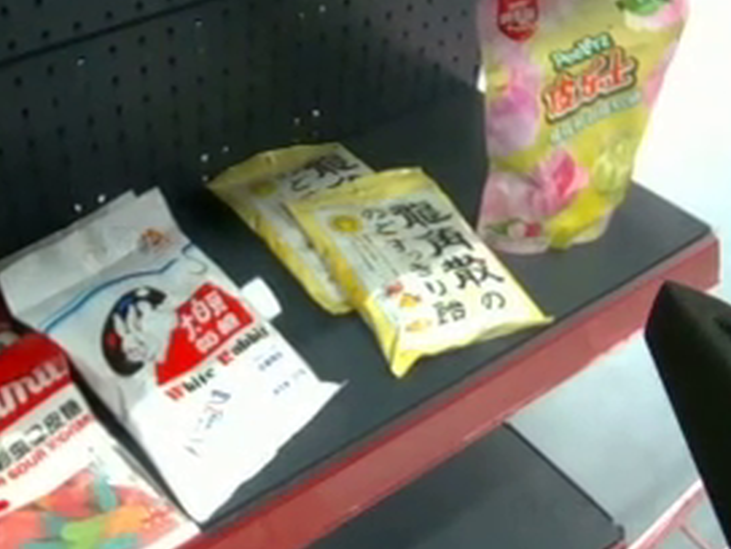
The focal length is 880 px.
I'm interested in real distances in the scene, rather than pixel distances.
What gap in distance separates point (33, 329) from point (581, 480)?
2.626 ft

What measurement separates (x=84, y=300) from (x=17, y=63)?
0.557 feet

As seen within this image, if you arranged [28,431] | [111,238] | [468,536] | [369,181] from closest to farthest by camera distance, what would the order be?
[28,431] < [111,238] < [369,181] < [468,536]

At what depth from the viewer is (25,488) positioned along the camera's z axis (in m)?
0.485

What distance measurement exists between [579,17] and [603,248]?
0.183 metres

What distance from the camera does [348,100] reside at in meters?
0.827

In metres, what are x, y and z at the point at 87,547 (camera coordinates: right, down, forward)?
(-0.160, 0.157, 0.478)

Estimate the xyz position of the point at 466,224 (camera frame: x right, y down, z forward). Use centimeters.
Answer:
(7.7, -3.7, 71.8)

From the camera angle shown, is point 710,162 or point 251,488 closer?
point 251,488

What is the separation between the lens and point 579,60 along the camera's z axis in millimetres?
672

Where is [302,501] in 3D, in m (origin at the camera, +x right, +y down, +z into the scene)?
(-0.041, 0.146, 0.551)

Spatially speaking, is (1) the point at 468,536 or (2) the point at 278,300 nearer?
(2) the point at 278,300

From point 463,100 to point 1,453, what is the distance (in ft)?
1.904

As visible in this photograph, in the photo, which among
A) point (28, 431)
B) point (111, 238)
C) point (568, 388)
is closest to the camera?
point (28, 431)

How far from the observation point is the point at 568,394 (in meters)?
1.250

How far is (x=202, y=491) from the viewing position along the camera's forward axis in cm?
52.2

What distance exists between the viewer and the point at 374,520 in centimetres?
95.1

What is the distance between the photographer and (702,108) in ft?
6.621

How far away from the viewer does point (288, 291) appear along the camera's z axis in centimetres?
66.8

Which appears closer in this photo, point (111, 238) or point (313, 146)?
point (111, 238)

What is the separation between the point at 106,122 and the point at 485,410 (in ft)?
1.166

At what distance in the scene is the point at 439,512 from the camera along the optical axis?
969 millimetres

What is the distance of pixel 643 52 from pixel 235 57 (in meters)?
0.308
